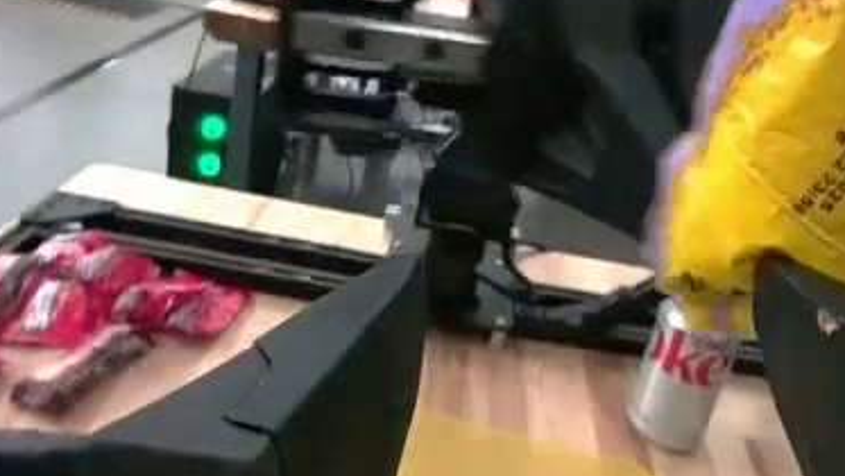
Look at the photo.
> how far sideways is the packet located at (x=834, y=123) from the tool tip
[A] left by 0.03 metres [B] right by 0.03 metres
B
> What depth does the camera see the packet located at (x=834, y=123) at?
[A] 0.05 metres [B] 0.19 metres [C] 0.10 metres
C
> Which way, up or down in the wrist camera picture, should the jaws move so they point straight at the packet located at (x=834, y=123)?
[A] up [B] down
A
